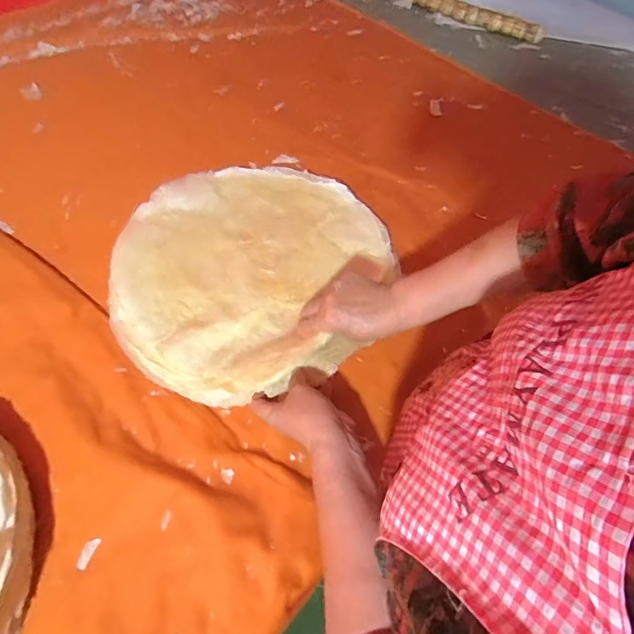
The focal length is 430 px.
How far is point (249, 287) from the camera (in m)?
0.59
